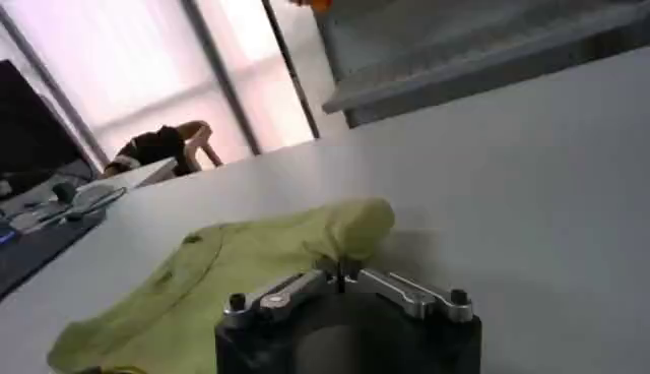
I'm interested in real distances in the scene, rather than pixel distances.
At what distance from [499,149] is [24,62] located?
9.613 feet

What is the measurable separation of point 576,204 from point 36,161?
1.30 meters

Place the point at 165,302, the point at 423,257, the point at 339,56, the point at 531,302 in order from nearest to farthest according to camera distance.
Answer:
the point at 531,302 → the point at 423,257 → the point at 165,302 → the point at 339,56

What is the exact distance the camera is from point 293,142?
1954 mm

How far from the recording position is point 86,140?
7.899 feet

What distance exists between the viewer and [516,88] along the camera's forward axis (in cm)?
49.1

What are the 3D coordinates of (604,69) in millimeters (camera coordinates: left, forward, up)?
(-364, 439, 163)

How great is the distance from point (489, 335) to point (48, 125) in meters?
1.31

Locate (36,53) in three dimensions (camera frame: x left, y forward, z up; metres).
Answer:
(1.855, 2.110, 0.886)

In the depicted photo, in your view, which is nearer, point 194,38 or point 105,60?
point 194,38

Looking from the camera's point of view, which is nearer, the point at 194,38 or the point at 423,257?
the point at 423,257

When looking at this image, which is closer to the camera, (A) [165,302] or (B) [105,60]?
(A) [165,302]

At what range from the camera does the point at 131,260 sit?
1.522 ft

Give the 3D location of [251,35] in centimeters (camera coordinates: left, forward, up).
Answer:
(39.2, 169.0, 79.9)

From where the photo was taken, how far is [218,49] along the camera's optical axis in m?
1.79

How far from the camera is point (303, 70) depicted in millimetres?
1695

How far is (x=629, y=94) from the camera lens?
362 mm

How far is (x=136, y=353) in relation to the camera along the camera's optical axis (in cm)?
27.8

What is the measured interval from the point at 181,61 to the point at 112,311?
1.87 m

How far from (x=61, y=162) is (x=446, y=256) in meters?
1.23

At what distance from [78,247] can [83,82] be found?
2075mm

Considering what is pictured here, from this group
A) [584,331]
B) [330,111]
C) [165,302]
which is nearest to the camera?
[584,331]

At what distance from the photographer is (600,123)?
333 millimetres
